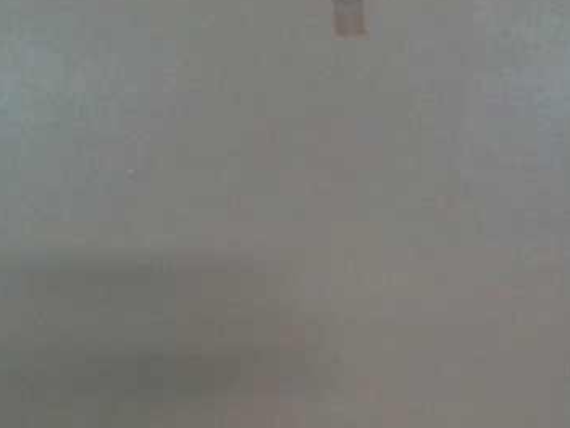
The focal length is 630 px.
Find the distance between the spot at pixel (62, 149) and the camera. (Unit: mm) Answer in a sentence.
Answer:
In camera coordinates, the spot at pixel (62, 149) has a depth of 551 millimeters.
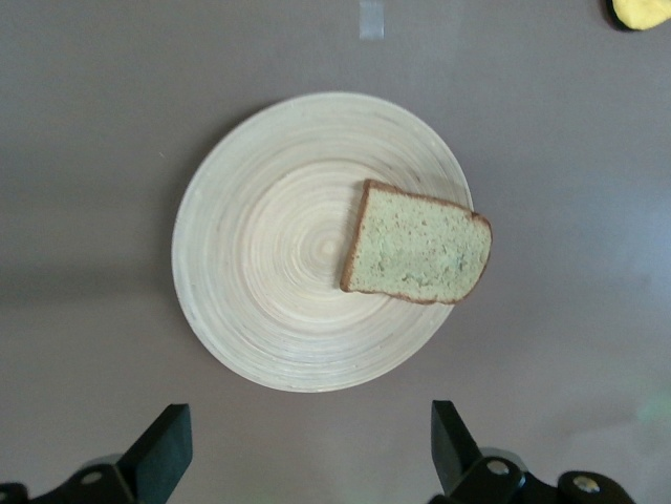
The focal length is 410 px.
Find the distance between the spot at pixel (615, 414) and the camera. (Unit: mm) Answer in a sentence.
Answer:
In camera coordinates, the spot at pixel (615, 414) has a depth of 705 millimeters.
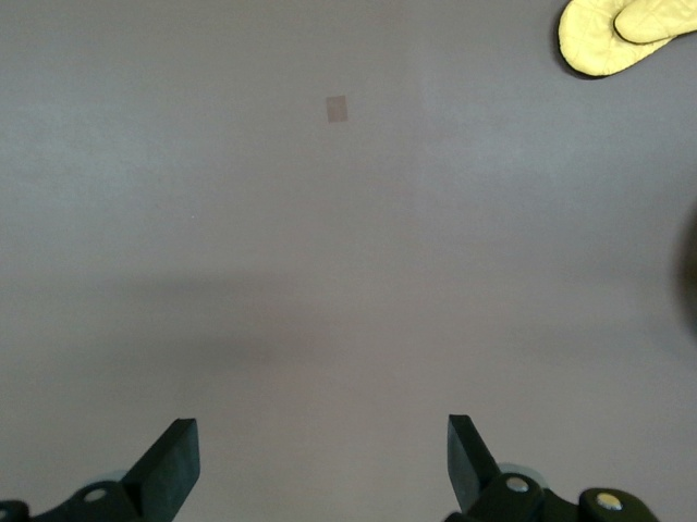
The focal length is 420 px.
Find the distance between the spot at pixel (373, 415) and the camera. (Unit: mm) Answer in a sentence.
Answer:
In camera coordinates, the spot at pixel (373, 415) has a depth of 555 millimeters.
